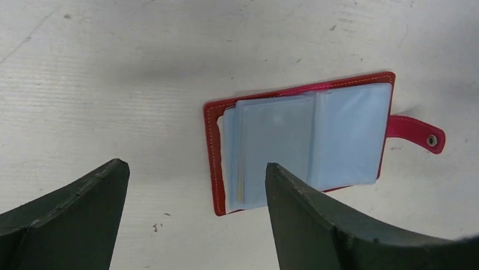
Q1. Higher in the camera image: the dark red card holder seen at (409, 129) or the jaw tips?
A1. the dark red card holder seen at (409, 129)

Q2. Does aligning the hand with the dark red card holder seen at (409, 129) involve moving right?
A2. yes

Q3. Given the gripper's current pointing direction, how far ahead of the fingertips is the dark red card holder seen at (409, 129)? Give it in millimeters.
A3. 99

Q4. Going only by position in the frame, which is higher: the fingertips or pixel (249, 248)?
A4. the fingertips

